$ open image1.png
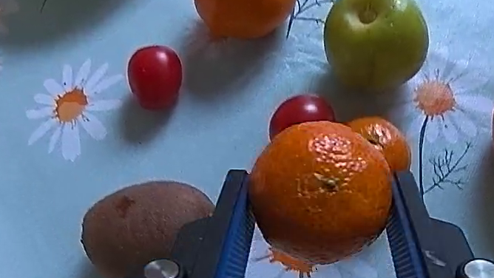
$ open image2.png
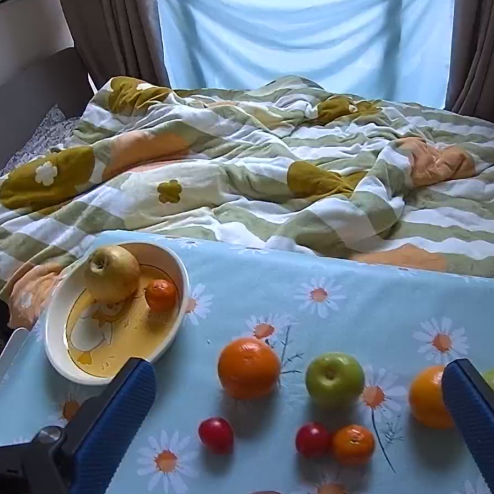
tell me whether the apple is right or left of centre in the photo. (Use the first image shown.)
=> Right
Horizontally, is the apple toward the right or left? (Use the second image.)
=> Right
